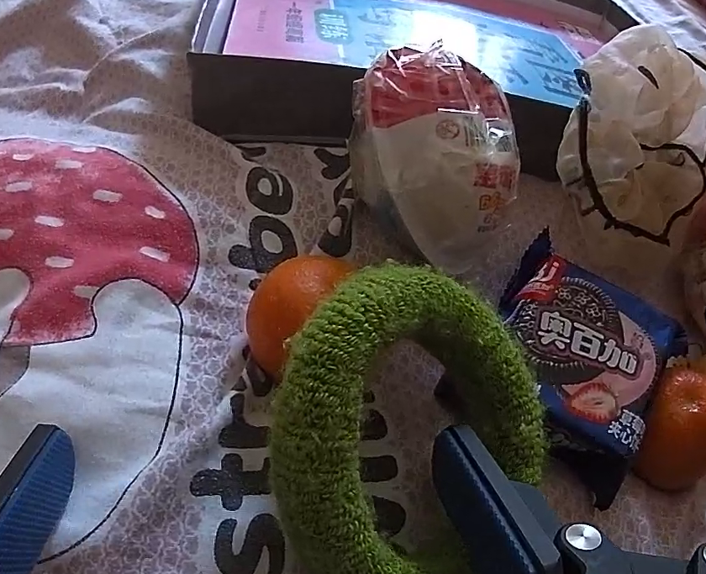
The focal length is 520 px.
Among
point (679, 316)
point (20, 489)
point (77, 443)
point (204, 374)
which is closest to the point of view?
point (20, 489)

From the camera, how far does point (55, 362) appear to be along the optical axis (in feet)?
0.384

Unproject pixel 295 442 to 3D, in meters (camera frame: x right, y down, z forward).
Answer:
(-0.010, 0.029, 0.095)

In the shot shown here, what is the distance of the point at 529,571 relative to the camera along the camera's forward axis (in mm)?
71

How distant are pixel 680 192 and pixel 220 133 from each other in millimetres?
179

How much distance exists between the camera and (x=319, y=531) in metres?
0.093

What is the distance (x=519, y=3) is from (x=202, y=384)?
376mm

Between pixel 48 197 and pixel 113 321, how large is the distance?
0.049 metres

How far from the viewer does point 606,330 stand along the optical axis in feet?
0.471

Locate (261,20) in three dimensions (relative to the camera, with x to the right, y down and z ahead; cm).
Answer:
(-4.5, -14.6, 25.4)

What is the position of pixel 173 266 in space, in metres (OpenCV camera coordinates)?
(-0.052, -0.006, 0.145)

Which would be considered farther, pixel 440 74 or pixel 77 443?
pixel 440 74

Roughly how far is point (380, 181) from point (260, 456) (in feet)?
0.264

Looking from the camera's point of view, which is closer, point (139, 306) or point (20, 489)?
point (20, 489)

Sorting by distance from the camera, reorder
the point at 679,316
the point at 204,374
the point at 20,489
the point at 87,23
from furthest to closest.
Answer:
the point at 87,23 > the point at 679,316 > the point at 204,374 > the point at 20,489

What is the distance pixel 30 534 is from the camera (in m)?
0.078

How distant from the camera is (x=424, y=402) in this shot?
0.472 ft

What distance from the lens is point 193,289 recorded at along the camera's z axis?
144 millimetres

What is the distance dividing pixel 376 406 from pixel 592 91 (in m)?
0.117

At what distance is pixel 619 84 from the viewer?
0.144 metres

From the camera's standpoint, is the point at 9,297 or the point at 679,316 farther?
the point at 679,316

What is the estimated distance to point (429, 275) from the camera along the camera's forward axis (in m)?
0.118

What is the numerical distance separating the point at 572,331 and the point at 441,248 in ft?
0.152
